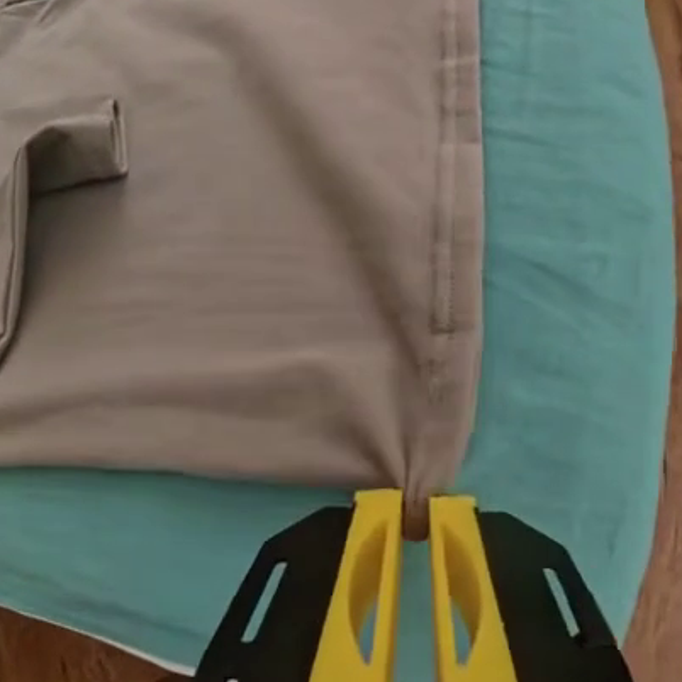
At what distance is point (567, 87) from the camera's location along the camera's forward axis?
0.194m

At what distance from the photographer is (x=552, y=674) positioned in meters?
0.057

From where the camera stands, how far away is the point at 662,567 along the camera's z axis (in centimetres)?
58.8

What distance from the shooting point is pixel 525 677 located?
5.7 cm

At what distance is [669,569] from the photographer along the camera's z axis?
1.916 ft

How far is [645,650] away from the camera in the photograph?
21.95 inches
